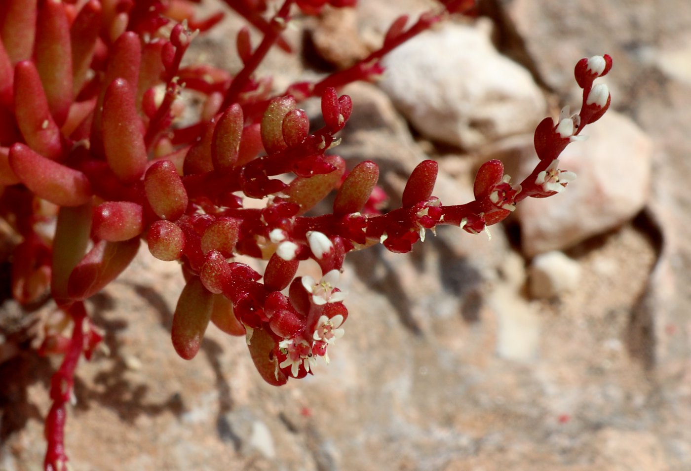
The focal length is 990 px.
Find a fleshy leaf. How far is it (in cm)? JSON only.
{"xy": [191, 318], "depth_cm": 12.8}
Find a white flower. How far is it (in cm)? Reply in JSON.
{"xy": [324, 288], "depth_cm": 10.9}
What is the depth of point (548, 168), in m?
0.115
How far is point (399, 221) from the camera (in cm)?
11.9
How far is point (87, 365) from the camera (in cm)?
16.9
